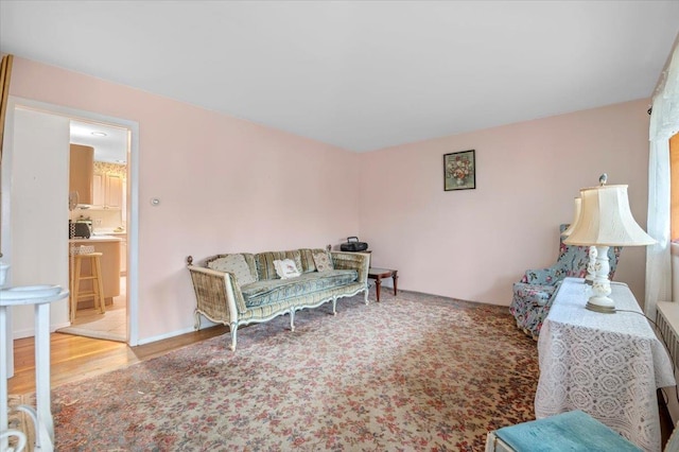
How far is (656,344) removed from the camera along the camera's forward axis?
114 cm

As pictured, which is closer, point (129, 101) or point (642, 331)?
point (642, 331)

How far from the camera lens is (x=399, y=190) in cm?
504

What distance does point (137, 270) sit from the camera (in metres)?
2.80

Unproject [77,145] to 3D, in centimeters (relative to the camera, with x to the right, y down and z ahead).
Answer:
(-395, -121, 423)

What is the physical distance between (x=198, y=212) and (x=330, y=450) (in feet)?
9.03

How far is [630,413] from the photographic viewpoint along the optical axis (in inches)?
44.8

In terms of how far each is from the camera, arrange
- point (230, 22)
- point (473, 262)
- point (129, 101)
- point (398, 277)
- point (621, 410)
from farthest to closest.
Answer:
point (398, 277) → point (473, 262) → point (129, 101) → point (230, 22) → point (621, 410)

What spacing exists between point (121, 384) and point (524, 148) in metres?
5.00

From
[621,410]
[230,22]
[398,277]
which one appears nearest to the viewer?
[621,410]

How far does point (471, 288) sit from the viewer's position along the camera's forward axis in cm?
421

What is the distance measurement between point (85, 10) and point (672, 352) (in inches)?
164

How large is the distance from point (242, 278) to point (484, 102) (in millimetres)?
3429

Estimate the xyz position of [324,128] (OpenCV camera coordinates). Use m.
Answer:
(-0.23, -1.43, 4.12)

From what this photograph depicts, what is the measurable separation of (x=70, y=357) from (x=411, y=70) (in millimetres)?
4022

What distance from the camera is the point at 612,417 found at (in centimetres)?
118

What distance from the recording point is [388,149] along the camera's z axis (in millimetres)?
5195

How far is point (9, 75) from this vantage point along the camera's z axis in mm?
2062

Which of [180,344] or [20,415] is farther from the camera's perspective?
[180,344]

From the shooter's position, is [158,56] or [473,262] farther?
[473,262]

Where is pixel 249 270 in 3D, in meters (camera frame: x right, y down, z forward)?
(-1.09, 0.54, 3.42)

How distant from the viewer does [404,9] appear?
69.4 inches

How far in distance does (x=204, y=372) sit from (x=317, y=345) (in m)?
1.01
